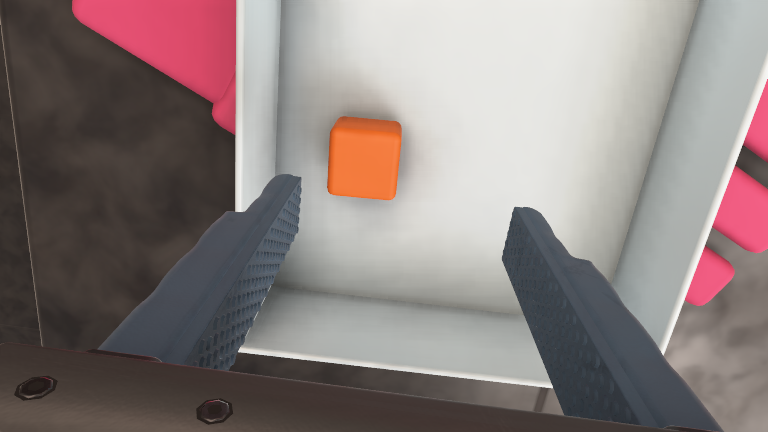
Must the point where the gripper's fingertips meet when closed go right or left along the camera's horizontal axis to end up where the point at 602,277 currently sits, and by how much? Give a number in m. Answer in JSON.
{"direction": "right", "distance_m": 0.056}

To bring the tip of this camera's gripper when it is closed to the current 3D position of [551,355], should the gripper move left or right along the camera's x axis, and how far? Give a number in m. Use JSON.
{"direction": "right", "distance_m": 0.038}

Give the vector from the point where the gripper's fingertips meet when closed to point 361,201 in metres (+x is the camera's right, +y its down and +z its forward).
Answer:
(-0.022, -0.010, 0.112)

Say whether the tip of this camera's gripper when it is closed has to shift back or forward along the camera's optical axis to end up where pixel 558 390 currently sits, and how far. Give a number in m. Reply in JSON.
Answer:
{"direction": "back", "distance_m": 0.075}

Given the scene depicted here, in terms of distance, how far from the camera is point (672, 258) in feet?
0.883

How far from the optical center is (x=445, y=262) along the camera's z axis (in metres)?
0.334

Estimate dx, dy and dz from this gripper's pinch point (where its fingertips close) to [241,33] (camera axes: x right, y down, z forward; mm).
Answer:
(-69, -80, 13)

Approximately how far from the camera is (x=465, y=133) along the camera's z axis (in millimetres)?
303

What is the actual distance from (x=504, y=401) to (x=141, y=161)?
12.72 inches

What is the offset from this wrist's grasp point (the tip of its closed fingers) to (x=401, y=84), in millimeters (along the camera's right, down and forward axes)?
(2, -76, 86)

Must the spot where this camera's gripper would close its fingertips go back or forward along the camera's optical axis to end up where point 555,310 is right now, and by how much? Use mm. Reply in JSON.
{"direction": "back", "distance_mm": 63}

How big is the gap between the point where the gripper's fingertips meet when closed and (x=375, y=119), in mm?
106

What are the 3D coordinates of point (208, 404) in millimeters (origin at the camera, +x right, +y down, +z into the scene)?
(-24, 26, 70)

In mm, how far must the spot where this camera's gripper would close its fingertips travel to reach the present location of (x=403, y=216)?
115

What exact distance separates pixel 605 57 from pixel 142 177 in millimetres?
301

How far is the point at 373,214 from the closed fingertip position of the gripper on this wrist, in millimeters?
116

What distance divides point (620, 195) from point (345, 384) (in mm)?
246

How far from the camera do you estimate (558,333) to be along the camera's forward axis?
0.461ft

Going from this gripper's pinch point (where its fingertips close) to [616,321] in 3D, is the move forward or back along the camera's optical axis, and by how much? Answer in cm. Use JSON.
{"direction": "back", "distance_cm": 8.1}

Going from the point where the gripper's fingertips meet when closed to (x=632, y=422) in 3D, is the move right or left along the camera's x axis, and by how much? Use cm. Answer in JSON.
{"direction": "right", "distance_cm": 3.9}
